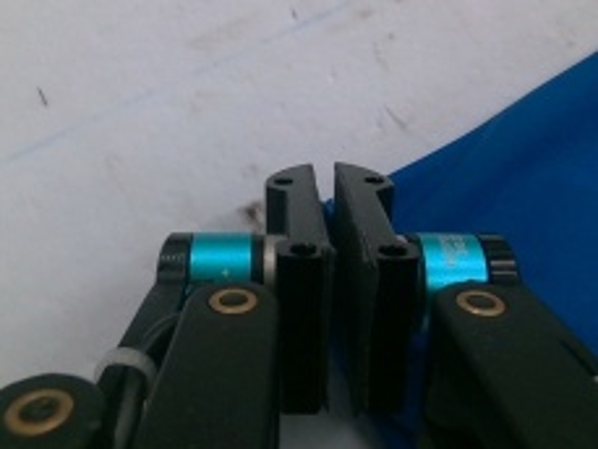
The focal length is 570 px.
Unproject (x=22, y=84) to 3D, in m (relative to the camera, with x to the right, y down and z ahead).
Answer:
(-0.066, -0.033, 0.131)

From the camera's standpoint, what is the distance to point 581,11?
0.15m

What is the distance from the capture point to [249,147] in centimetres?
12.8

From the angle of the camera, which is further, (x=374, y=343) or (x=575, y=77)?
(x=575, y=77)

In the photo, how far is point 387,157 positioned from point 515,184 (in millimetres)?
27

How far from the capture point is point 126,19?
5.59 inches

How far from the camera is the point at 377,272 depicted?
0.08 m

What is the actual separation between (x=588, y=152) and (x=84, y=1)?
12.7 centimetres

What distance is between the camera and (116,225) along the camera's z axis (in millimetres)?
118

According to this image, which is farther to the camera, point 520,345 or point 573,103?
point 573,103

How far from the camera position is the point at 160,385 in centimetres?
5.9

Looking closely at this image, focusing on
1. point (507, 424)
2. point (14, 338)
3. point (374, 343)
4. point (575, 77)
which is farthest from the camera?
point (575, 77)

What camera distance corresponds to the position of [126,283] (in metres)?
0.11

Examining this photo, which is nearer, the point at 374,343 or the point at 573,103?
the point at 374,343

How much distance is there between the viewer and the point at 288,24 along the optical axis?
0.475 ft

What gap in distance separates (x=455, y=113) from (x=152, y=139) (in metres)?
0.07

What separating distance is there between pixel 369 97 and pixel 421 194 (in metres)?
0.04

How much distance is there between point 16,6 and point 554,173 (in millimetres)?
136

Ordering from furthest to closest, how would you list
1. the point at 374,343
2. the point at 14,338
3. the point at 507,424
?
the point at 14,338, the point at 374,343, the point at 507,424

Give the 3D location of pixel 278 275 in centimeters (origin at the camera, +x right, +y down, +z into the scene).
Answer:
(-0.3, 0.7, 8.2)

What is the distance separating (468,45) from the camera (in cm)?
14.6

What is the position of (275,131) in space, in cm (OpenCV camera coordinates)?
(-0.6, -2.1, 13.1)
